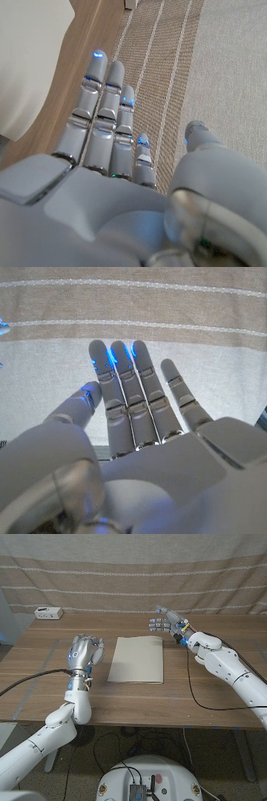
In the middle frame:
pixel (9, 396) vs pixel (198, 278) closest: pixel (198, 278)
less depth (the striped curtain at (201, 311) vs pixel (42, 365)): the striped curtain at (201, 311)
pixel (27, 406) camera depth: 80.1 centimetres
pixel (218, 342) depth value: 61.1 centimetres
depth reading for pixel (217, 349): 62.5 centimetres
